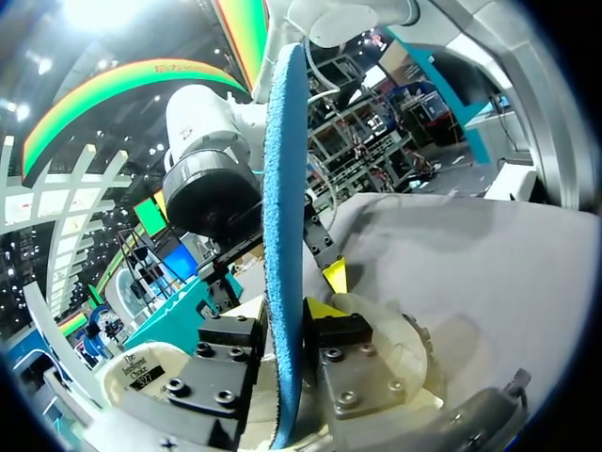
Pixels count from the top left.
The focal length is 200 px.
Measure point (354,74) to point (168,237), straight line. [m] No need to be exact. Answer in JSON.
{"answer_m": 6.45}

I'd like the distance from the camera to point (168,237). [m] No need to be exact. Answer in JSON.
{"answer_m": 5.53}

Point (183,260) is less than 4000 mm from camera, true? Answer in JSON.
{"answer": false}

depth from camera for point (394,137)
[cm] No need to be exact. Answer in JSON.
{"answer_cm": 224}

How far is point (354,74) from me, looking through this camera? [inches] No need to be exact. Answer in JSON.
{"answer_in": 77}

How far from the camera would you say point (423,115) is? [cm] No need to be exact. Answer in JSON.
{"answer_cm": 345}

